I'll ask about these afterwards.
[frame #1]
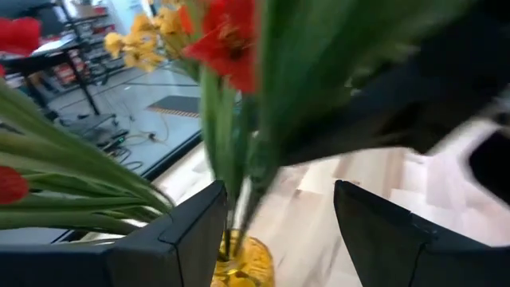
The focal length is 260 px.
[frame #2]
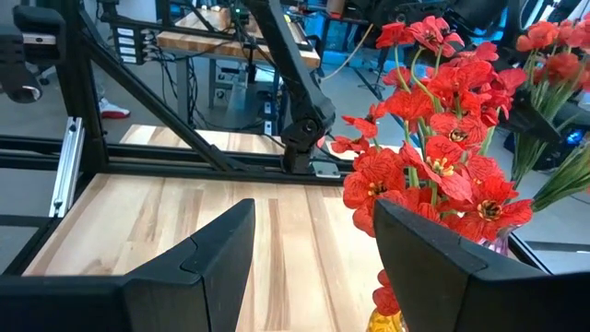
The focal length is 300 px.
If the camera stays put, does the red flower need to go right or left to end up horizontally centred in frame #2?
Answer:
left
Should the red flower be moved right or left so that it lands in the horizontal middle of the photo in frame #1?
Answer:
right
